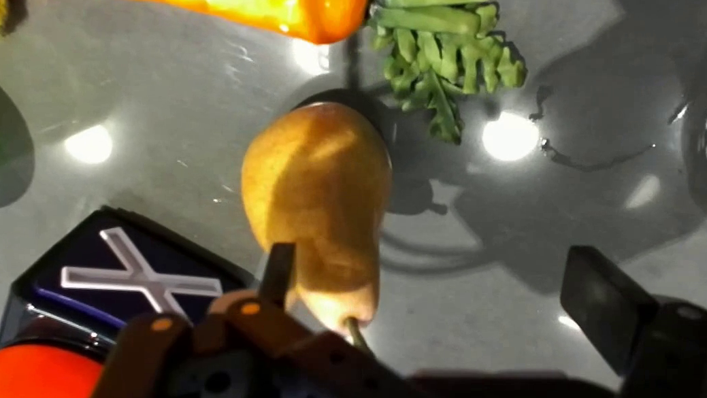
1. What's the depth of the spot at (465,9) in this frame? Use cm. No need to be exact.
I'd estimate 20 cm.
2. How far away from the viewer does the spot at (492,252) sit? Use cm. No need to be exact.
Maybe 26 cm.
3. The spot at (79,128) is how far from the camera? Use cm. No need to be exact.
Approximately 26 cm.
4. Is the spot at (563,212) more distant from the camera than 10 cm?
yes
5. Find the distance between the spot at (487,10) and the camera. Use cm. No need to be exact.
It's about 20 cm away.
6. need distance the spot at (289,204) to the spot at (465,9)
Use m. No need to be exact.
About 0.10 m.
